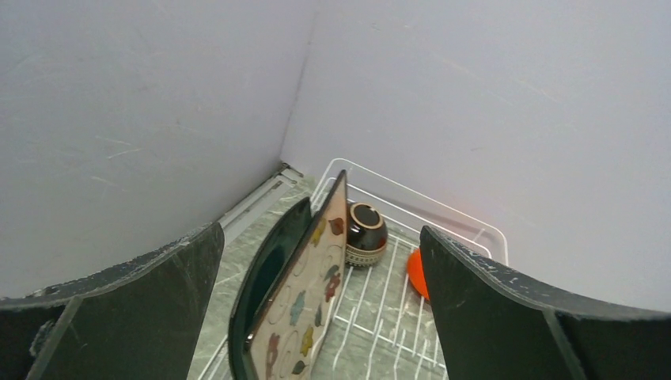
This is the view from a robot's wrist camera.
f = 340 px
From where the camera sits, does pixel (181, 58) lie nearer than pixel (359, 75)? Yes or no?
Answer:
yes
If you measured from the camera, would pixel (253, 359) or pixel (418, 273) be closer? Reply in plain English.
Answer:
I'd say pixel (253, 359).
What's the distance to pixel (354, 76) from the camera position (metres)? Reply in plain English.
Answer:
0.551 m, roughly.
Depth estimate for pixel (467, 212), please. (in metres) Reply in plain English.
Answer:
The camera is 0.577 m from pixel (467, 212).
